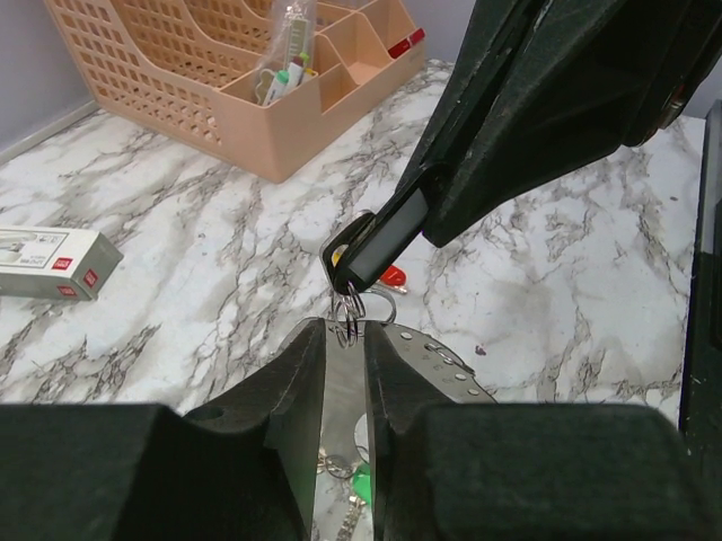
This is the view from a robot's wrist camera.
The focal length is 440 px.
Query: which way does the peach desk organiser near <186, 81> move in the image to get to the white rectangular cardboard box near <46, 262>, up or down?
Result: down
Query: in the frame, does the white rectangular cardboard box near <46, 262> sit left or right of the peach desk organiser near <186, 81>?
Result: left
